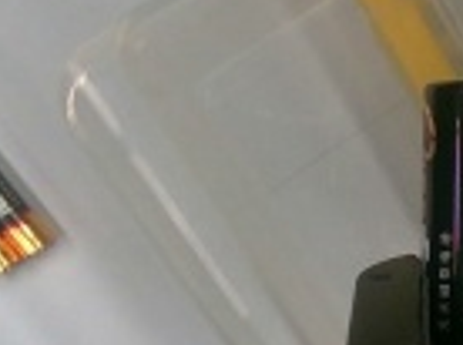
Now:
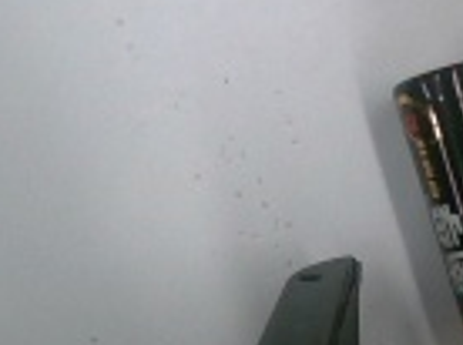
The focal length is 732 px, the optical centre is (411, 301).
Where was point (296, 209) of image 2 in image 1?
out of view
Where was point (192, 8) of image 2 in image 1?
out of view
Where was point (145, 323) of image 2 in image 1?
out of view
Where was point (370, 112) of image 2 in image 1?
out of view
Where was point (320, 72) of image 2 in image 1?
out of view
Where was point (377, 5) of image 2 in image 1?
out of view
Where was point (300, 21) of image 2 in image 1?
out of view
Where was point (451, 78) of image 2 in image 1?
out of view
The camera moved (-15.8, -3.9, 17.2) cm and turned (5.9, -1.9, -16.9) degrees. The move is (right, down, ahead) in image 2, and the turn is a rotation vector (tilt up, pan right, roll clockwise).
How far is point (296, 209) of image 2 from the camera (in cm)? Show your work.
Match in image 1: out of view, so can't triangulate
Depth by eye ≈ 11.4 cm
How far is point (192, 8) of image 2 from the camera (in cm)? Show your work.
Match in image 1: out of view, so can't triangulate
Depth by eye ≈ 10.8 cm
